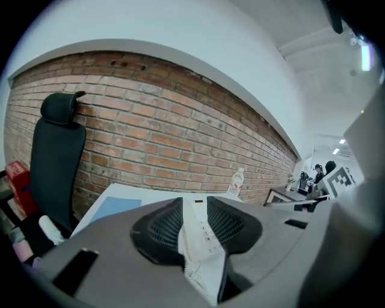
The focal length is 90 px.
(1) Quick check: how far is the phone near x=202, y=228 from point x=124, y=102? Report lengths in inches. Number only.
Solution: 26.7
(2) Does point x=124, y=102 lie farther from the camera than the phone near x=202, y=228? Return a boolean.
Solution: True
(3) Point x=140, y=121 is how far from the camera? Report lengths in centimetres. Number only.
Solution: 40.6
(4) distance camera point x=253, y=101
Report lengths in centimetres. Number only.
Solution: 51.0
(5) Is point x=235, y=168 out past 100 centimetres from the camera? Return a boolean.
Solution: False
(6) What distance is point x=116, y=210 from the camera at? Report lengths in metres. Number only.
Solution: 0.233
